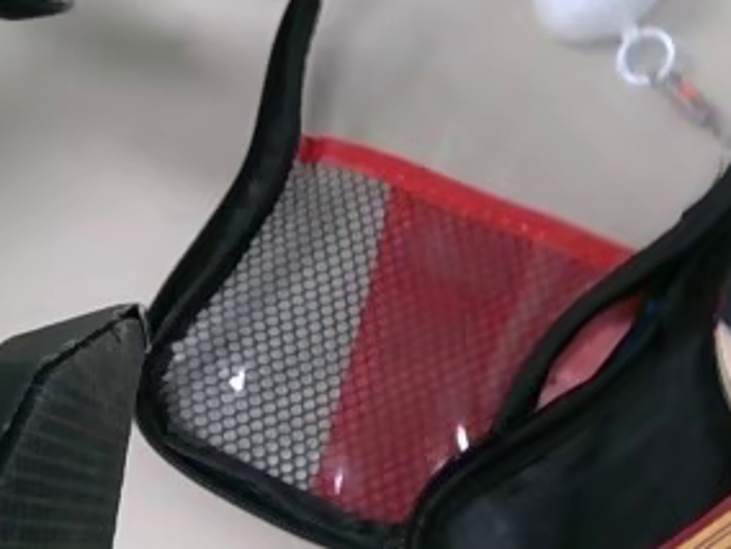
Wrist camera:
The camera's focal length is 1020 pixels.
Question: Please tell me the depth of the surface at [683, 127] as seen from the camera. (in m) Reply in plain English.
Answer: The camera is separated from the surface at [683, 127] by 0.356 metres.

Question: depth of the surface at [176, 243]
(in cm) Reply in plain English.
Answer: Looking through the camera, the surface at [176, 243] is about 35.8 centimetres away.

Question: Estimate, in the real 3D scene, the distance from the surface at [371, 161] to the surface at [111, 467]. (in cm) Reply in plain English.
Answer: Going straight from the surface at [371, 161] to the surface at [111, 467] covers 25.4 centimetres.

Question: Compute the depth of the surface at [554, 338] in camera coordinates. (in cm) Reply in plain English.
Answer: The estimated depth of the surface at [554, 338] from the camera is 30.0 centimetres.

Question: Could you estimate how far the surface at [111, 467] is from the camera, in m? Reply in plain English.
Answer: The surface at [111, 467] lies at roughly 0.094 metres from the camera.

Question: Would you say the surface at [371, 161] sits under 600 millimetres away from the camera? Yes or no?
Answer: yes

